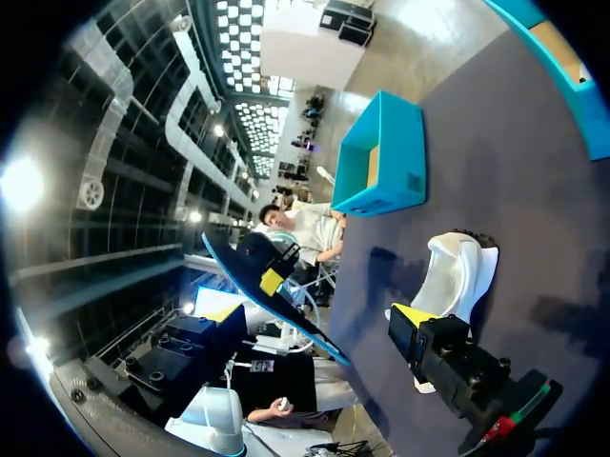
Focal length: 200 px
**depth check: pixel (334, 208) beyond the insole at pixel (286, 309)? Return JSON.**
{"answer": true}

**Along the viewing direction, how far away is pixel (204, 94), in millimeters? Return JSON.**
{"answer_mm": 4643}

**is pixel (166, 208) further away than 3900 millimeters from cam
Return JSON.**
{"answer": true}

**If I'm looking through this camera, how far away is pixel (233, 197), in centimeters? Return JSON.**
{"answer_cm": 799.5}

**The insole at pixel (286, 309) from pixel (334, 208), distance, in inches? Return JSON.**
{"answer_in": 20.4}

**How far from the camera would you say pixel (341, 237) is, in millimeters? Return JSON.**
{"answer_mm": 1583}

